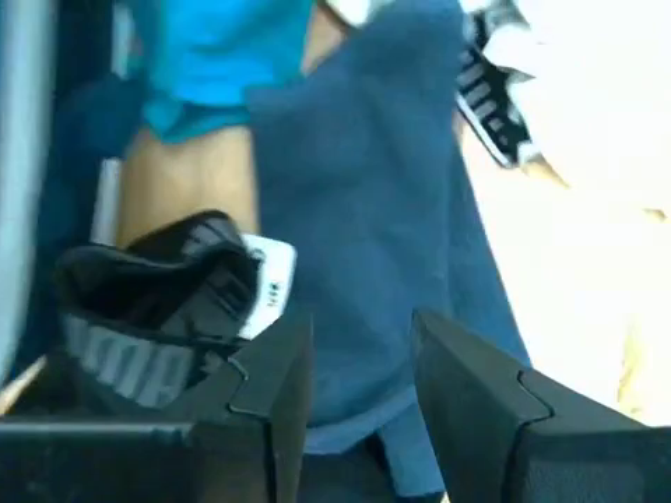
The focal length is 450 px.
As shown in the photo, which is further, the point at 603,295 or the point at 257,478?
the point at 603,295

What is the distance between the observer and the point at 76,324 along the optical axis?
15.7 centimetres

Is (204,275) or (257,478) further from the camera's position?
(204,275)

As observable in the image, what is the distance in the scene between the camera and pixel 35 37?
4.74 inches

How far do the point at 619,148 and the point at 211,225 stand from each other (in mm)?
182

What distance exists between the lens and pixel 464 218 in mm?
219

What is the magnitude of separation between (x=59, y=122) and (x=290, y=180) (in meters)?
0.098

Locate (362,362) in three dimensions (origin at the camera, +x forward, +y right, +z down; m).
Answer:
(0.200, 0.012, 0.049)

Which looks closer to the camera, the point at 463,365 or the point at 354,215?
the point at 463,365

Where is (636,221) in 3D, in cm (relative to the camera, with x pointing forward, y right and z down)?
(21.7, 14.3, -1.4)

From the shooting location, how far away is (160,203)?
0.752 ft

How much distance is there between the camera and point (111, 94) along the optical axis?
145mm

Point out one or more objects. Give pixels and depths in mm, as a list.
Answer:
- navy cloth [387,252]: 207 mm
- white label [271,285]: 220 mm

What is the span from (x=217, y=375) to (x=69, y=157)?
0.376 ft

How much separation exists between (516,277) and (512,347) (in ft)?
0.113

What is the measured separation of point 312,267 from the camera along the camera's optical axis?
0.212 meters

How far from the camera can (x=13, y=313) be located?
13.4 centimetres

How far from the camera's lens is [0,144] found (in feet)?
0.362
